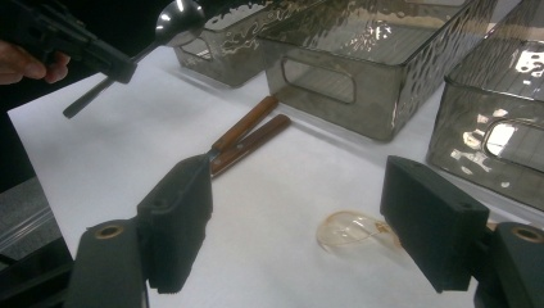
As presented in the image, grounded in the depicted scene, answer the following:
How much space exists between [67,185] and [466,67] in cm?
37.1

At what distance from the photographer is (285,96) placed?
308 mm

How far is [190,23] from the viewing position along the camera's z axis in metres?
0.283

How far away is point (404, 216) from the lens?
90 mm

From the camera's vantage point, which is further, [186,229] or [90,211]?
[90,211]

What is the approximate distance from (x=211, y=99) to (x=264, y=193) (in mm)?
176

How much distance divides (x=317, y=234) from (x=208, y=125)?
183 mm

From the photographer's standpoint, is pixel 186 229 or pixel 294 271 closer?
pixel 186 229

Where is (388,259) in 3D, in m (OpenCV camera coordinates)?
(0.075, 0.068, 0.178)

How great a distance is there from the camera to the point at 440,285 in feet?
0.246

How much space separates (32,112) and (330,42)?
1.452 ft

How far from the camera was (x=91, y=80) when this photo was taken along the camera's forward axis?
461 millimetres

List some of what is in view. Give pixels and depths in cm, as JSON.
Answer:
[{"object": "amber plastic spoon", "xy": [349, 234], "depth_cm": 19.4}]

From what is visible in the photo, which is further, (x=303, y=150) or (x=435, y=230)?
(x=303, y=150)

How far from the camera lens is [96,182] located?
0.279 metres

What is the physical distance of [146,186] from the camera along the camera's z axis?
10.35 inches

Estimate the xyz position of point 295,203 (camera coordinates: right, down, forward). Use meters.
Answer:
(0.019, 0.039, 0.221)

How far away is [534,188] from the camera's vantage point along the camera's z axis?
17.4 cm
